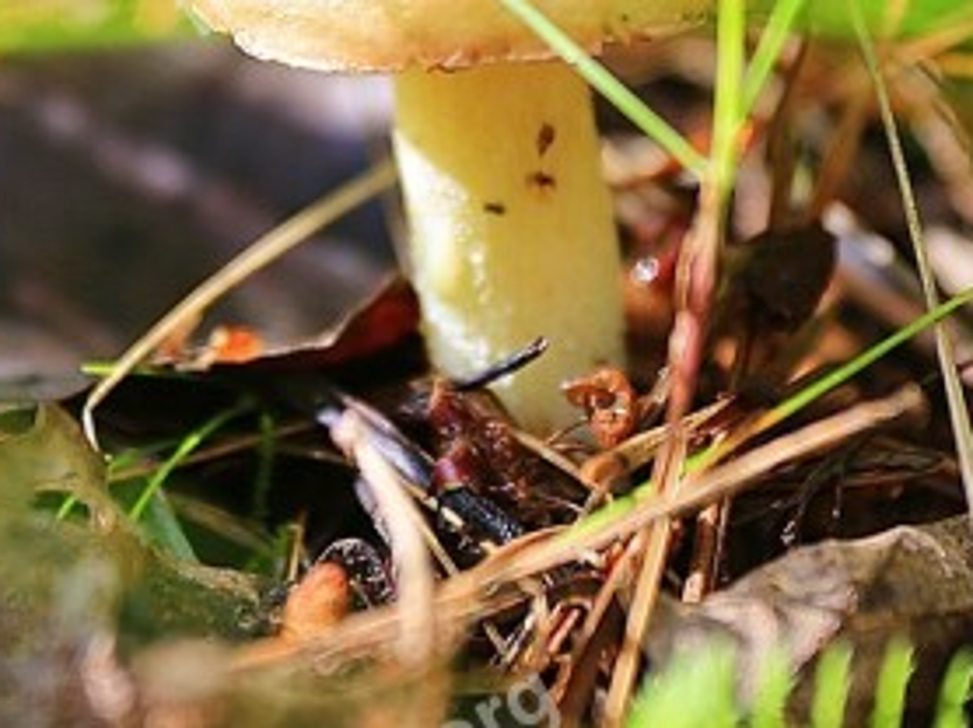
Whats the length of the mushroom stem
(Unit: cm) Just the number.
=> 3.1
How far apart are the mushroom near [446, 40] and the mushroom stem near [509, 229] in real space, point to point? (Unit: cm) Just the number.
=> 3.3
From this photo, how wide is the mushroom stem? (Unit: cm) Just the number.
=> 1.7
